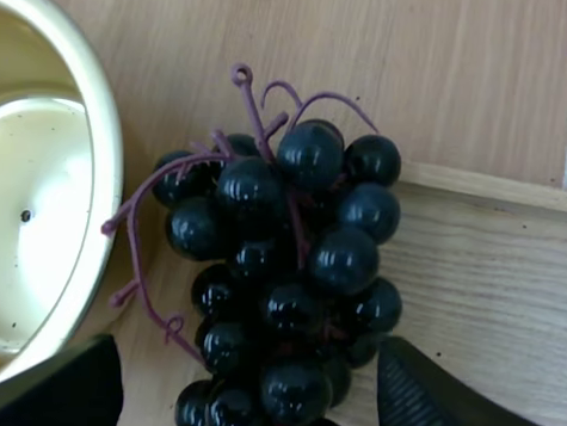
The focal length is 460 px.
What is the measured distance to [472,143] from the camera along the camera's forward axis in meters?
0.193

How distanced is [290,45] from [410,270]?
4.56 inches

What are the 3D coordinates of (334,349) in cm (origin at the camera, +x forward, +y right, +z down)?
(15.1, 1.7, 4.5)

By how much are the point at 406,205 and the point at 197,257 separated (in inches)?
3.43

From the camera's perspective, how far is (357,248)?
13.2cm

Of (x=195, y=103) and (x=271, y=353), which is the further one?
(x=195, y=103)

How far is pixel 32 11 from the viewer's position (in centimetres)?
15.8

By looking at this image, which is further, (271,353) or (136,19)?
(136,19)

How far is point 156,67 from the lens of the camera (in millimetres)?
228

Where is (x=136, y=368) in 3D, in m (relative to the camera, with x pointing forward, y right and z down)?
(0.205, -0.065, 0.069)

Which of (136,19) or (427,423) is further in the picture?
(136,19)

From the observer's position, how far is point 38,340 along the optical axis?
0.135 m

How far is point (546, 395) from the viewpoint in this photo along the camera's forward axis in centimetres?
16.4

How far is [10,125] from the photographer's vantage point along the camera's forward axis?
233mm

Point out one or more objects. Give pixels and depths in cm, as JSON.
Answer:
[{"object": "grapes", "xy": [287, 298], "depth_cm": 13.7}]

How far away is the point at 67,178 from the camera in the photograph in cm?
22.3

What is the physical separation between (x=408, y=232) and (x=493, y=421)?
0.117 meters

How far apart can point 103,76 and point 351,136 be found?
10.3 cm
